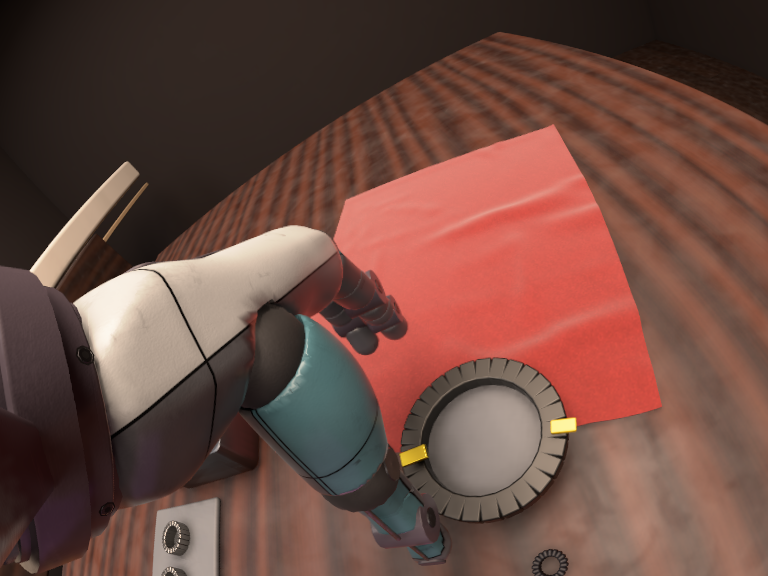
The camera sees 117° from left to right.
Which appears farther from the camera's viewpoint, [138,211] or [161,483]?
[138,211]

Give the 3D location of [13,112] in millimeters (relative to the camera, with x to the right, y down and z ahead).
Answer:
(-2391, -1132, 1392)

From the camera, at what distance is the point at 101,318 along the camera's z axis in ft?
0.202

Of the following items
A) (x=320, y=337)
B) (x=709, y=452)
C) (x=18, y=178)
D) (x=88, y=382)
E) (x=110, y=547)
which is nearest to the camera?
(x=88, y=382)

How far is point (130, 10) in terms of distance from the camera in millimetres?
1305

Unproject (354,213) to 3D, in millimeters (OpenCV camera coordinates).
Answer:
(-44, -110, 551)

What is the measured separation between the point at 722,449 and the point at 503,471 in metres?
0.147

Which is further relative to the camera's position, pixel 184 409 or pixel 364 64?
pixel 364 64

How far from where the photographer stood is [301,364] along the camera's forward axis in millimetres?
94

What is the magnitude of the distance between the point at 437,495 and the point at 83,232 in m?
1.486

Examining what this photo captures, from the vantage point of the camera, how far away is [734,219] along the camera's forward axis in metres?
0.227

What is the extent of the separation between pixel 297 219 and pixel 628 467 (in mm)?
604

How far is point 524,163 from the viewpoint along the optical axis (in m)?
0.421

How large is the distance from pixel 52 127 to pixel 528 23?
2.984 meters

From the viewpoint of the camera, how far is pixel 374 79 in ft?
6.142

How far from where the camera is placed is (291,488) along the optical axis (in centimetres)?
30.3

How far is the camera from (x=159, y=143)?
6.086 feet

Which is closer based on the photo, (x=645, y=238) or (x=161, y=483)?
(x=161, y=483)

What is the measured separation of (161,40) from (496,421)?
7.469 feet

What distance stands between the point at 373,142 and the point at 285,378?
682 mm

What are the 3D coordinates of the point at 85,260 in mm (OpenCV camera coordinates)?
(-920, -85, 908)

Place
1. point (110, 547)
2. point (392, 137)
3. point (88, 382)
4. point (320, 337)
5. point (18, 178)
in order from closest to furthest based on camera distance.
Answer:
point (88, 382)
point (320, 337)
point (110, 547)
point (392, 137)
point (18, 178)

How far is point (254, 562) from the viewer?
265 millimetres
